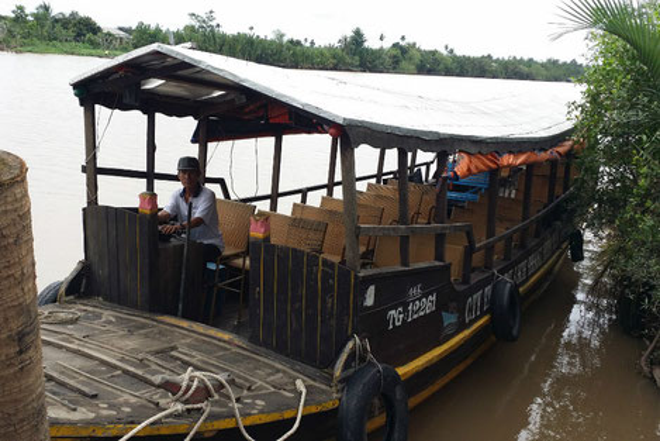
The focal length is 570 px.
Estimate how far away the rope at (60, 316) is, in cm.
362.3
